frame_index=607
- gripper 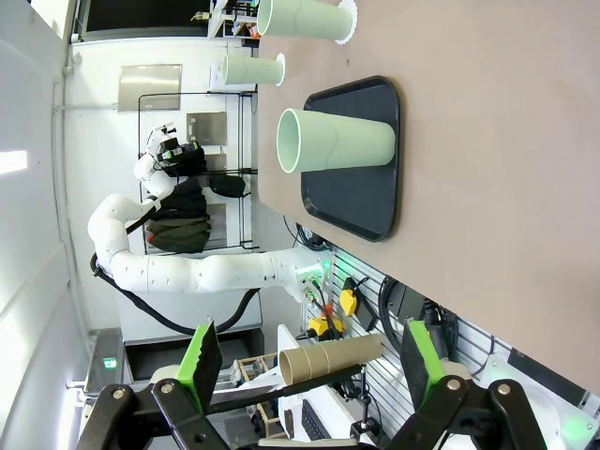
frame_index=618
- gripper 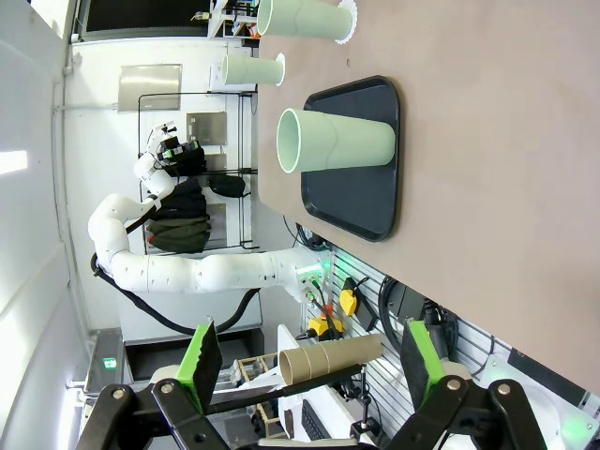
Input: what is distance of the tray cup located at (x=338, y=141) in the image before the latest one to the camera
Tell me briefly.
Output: About 0.426 m.
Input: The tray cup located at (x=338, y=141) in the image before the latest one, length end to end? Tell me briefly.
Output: Around 0.172 m long.
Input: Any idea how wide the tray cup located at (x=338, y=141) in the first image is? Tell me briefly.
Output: I'd estimate 0.075 m.
